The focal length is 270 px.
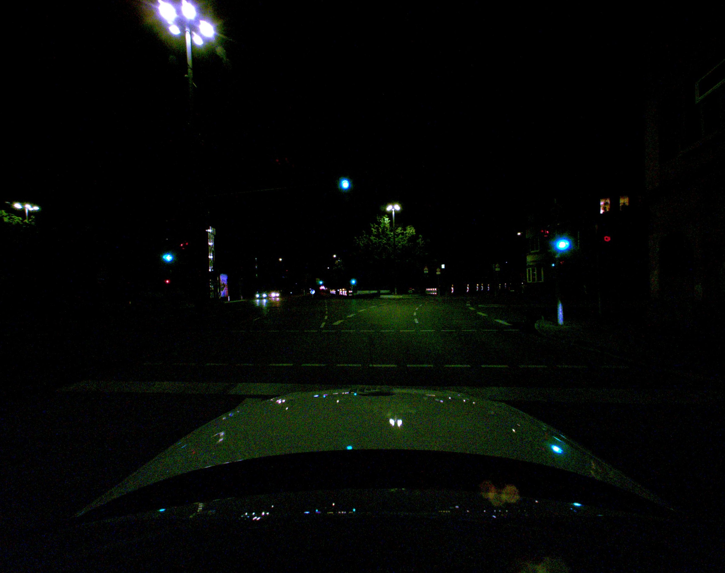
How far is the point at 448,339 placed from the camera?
774 cm

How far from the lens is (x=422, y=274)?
4277cm

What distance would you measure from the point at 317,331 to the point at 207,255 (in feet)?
227

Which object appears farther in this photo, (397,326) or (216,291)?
(216,291)

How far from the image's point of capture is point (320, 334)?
9.00 metres

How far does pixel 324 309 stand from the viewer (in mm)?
20084

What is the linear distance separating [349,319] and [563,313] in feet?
33.1

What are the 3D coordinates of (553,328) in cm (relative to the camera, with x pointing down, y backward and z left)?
(141, -879, -601)

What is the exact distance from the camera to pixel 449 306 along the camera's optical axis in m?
18.3

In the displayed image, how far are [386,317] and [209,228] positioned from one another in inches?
347

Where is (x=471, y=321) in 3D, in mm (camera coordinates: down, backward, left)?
(1500, -11232, -4317)

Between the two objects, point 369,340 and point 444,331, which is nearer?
point 369,340

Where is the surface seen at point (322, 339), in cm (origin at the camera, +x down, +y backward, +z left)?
(160, -812, 135)

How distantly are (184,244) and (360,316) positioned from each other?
61.4 m

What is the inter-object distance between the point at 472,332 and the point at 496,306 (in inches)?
379

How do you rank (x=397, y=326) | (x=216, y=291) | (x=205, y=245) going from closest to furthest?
(x=397, y=326)
(x=216, y=291)
(x=205, y=245)

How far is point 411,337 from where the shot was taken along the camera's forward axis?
815 cm

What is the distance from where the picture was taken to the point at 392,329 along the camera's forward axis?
990cm

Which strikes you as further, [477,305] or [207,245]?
[207,245]

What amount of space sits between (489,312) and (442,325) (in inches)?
197

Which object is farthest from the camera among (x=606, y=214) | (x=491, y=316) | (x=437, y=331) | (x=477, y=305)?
(x=606, y=214)

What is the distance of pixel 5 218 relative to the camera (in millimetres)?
28429

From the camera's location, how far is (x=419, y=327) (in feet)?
33.0
